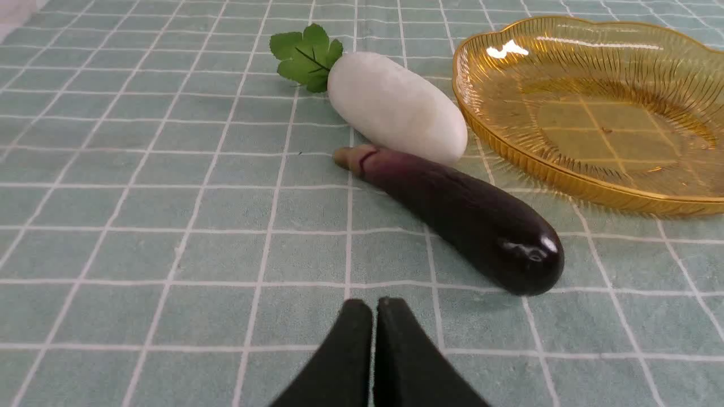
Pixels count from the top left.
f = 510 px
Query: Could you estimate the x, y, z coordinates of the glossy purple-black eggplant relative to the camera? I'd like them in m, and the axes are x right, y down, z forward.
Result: (0.070, 0.014, 0.256)
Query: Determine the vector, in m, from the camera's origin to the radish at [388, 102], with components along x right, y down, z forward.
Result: (0.015, -0.069, 0.329)
